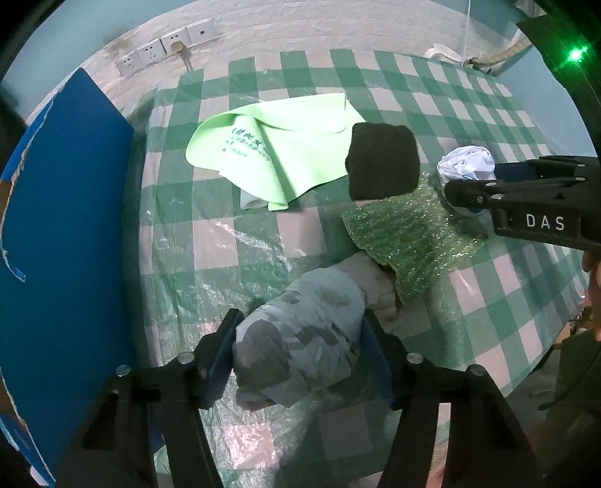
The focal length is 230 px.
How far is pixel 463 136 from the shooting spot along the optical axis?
0.195 metres

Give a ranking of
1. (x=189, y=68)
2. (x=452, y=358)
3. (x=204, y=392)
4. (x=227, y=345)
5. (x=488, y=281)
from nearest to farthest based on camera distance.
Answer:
1. (x=204, y=392)
2. (x=227, y=345)
3. (x=452, y=358)
4. (x=488, y=281)
5. (x=189, y=68)

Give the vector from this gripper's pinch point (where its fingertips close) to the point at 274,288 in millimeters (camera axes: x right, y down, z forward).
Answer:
(-16, -12, 14)

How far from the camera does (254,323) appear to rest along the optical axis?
9.3 centimetres

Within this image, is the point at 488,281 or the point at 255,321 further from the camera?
the point at 488,281

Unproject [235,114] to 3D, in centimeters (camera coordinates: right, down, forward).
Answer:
(-5.3, -11.5, 16.2)

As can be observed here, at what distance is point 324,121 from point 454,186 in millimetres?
125

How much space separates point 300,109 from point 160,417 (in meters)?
0.232

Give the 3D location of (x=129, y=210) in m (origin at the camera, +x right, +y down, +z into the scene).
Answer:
(-0.141, -0.035, 0.152)

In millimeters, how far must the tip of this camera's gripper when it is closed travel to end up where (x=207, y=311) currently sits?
57

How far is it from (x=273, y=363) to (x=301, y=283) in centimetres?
4.1

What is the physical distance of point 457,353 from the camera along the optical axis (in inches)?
4.97

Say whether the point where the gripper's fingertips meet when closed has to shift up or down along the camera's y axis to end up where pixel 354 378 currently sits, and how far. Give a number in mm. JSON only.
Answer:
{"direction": "down", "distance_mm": 44}

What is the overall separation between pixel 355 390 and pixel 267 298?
8.2cm

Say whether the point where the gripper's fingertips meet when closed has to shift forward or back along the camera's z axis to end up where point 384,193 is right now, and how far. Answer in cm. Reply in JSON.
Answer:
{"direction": "forward", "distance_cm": 2.3}

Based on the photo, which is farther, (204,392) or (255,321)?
(255,321)

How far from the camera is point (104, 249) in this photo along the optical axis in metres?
0.124

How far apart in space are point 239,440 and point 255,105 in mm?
267

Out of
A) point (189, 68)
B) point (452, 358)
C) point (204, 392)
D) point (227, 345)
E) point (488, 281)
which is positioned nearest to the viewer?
point (204, 392)

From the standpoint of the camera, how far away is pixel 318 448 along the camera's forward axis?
0.107 meters

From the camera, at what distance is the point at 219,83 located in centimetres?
18.6

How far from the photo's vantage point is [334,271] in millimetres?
118

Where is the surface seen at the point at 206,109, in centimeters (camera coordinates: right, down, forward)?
(-9.0, -13.9, 17.9)

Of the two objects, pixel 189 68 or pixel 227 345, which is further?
pixel 189 68

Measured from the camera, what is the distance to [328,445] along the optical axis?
10.8 cm

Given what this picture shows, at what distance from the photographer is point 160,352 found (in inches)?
4.69

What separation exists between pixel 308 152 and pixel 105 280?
184 millimetres
